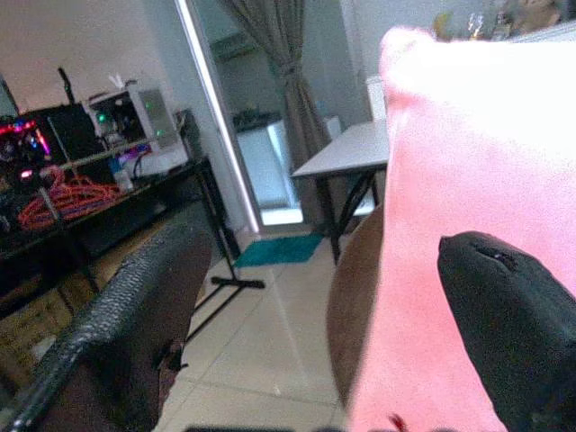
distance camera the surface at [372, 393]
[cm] 22.5 centimetres
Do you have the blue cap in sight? no
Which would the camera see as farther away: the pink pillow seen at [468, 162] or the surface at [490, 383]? the pink pillow seen at [468, 162]
